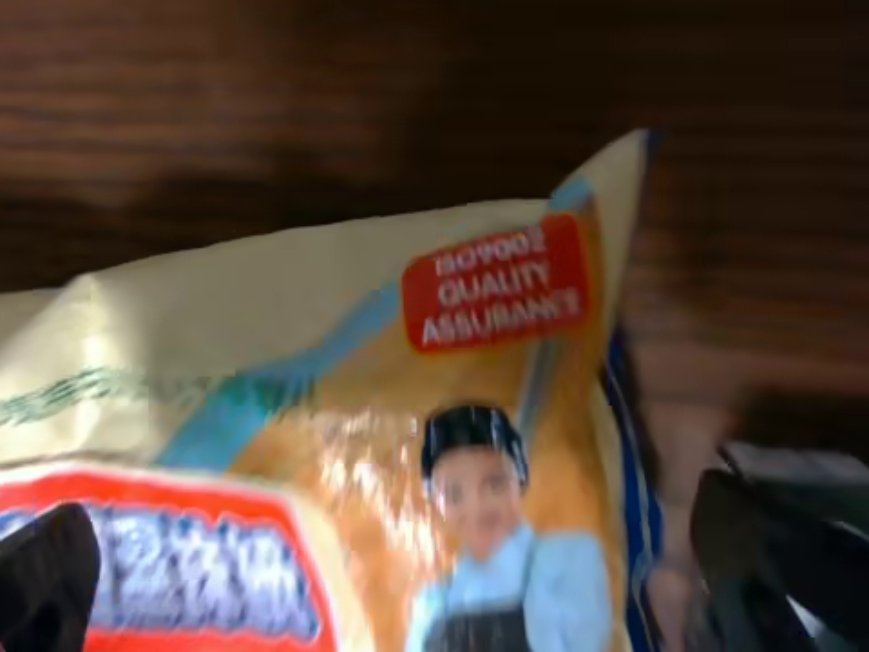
| L/R of the packet at (256, 417) w.r.t. gripper | Left. |
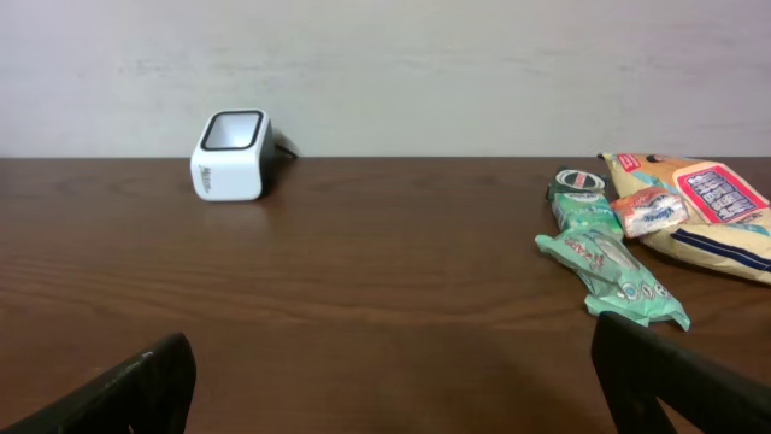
| L/R of the green packet at (612, 276) w.r.t. gripper | Right. |
